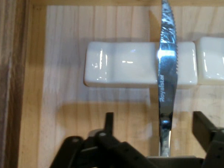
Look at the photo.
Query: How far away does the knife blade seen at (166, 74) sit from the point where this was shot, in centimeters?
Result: around 20.6cm
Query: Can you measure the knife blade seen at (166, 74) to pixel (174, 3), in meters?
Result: around 0.076m
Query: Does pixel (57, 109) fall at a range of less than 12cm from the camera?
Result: no
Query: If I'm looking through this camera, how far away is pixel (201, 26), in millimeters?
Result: around 228mm
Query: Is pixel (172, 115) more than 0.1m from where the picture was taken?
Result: yes
